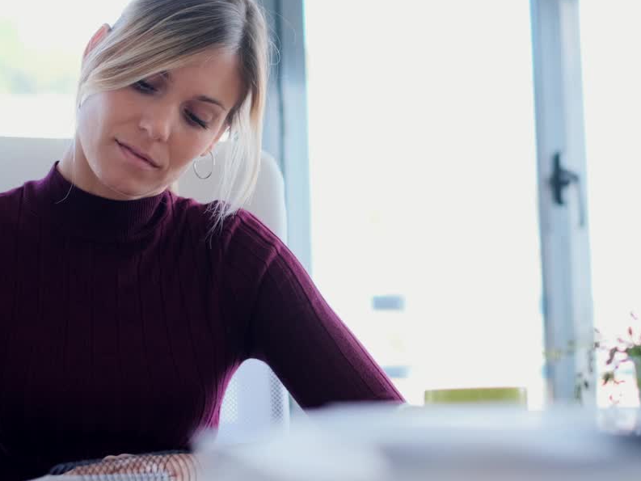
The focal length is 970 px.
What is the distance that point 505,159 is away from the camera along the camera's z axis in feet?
9.16

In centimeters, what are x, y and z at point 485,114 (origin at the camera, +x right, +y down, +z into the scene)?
(48, -37, 280)

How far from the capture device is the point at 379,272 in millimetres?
2679

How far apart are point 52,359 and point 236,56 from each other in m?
0.45

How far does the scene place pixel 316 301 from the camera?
4.27ft

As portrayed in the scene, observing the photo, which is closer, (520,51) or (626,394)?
(626,394)

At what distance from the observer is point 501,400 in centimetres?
69

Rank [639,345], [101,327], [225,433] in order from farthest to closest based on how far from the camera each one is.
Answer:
1. [101,327]
2. [639,345]
3. [225,433]

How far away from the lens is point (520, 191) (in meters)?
2.79

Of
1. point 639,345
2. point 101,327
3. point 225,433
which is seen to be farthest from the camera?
point 101,327

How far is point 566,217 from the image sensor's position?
277cm

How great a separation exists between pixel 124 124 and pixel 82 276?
21 cm

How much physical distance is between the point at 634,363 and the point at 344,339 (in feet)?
2.00

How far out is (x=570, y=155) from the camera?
9.13ft

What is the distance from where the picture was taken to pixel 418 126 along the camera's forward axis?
2.75 m

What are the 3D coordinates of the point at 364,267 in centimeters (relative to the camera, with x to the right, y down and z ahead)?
(12, 8, 268)

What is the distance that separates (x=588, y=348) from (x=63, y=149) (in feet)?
2.82

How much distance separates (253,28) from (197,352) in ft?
1.48

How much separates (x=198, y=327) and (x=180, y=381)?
0.26ft

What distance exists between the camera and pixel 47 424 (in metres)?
1.18

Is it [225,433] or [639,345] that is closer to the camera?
[225,433]

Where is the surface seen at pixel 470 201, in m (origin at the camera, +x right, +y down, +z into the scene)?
(0.43, -0.11, 2.76)

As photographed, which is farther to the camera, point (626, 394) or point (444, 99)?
point (444, 99)
